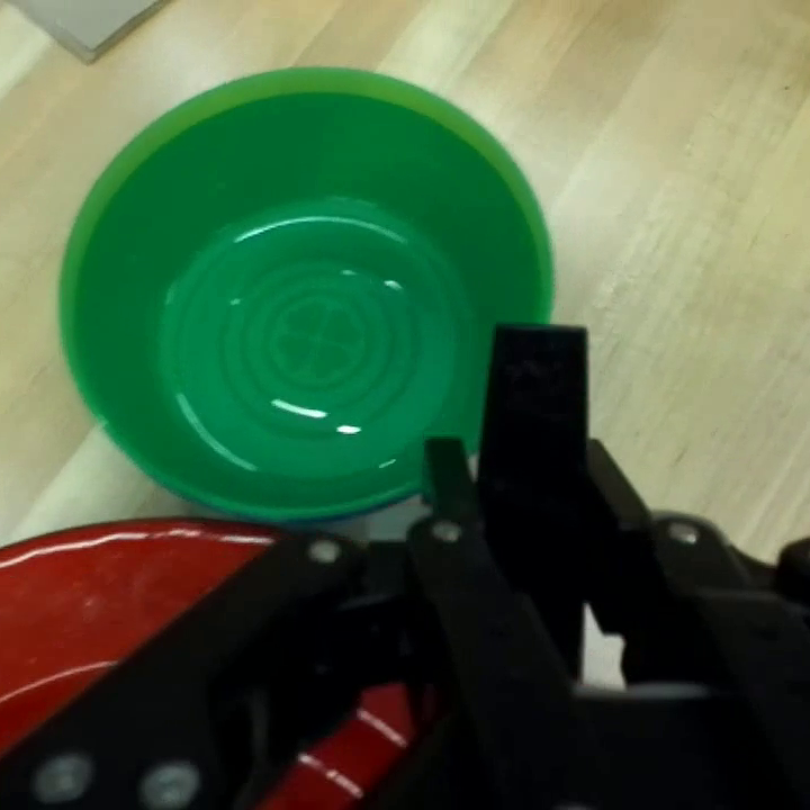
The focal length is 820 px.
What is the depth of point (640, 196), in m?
0.27
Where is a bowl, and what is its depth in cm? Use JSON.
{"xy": [325, 325], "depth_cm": 24.8}
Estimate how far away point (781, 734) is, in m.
0.08
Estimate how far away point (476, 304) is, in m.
0.23
